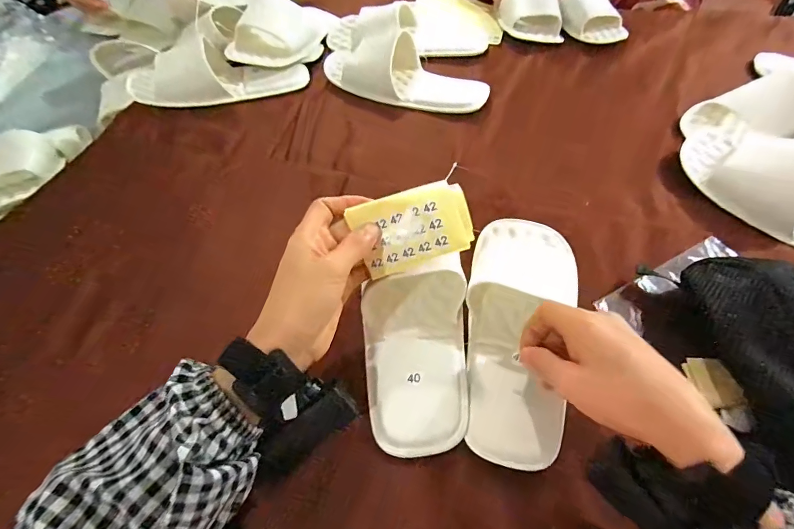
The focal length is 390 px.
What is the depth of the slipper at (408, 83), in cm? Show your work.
Edges: (329, 54), (487, 101)
Physical size across the line of sight ~ 23.6 cm
Size in pixels = sqrt((487 - 329)**2 + (101 - 54)**2) = 165 px
Distance = focal length * physical size / size in pixels = 390 * 23.6 / 165 = 55.8 cm
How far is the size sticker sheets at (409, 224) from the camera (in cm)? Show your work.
Edges: (348, 228), (463, 192)
Physical size across the line of sight ~ 9.6 cm
Size in pixels = sqrt((463 - 348)**2 + (228 - 192)**2) = 121 px
Distance = focal length * physical size / size in pixels = 390 * 9.6 / 121 = 30.9 cm
